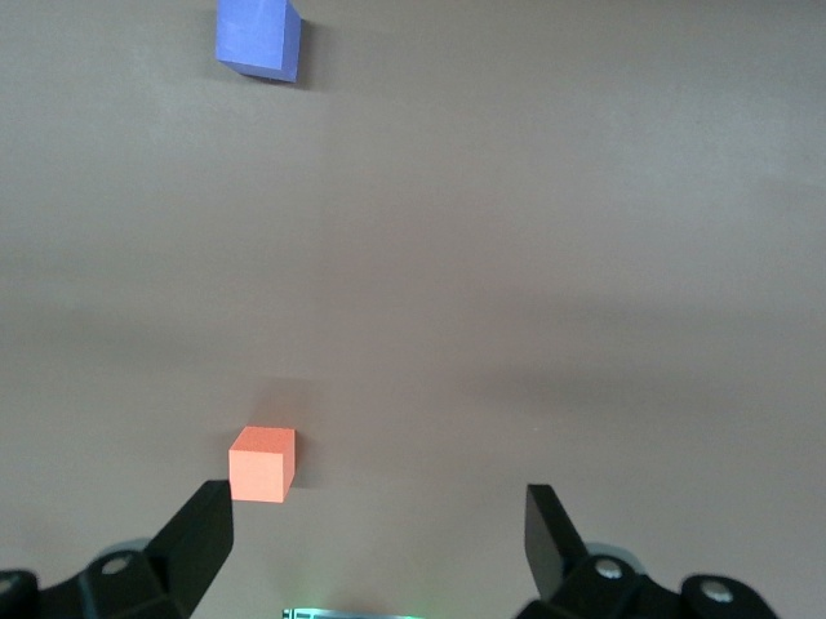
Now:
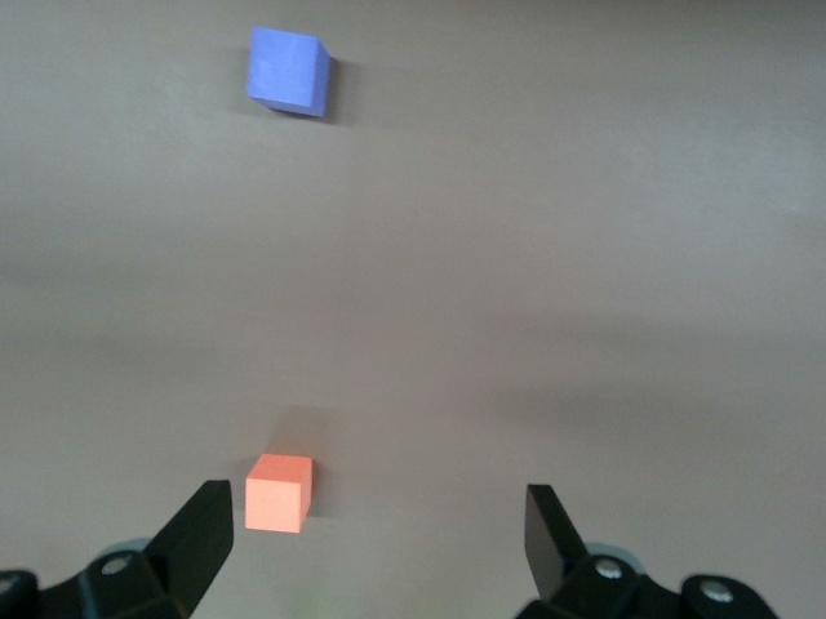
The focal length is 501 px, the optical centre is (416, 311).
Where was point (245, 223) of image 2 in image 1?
[220, 193]
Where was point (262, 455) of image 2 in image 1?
[245, 428]
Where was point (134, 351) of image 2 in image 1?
[111, 326]
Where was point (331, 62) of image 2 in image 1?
[302, 24]
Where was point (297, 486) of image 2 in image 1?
[280, 457]
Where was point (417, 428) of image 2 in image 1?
[399, 397]
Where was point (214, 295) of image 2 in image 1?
[191, 268]
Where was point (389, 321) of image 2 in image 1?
[368, 291]
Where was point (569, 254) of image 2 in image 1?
[548, 221]
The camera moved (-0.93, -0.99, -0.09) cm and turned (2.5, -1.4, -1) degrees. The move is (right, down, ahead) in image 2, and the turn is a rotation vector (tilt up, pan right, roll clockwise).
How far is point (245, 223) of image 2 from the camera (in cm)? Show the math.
Same point in image 1: (220, 193)
Lens distortion: small
With the camera's turn undone = (220, 193) rotated by (-2.5, 1.4, 1) degrees = (238, 214)
Shift in y = 214 − 223 = -9 px, too small to triangulate
Estimated depth ≈ 54.4 cm
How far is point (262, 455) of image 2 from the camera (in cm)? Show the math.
Same point in image 1: (245, 428)
Lens distortion: small
With the camera's turn undone = (245, 428) rotated by (-2.5, 1.4, 1) degrees = (255, 447)
Shift in y = 447 − 455 = -8 px, too small to triangulate
Estimated depth ≈ 60.3 cm
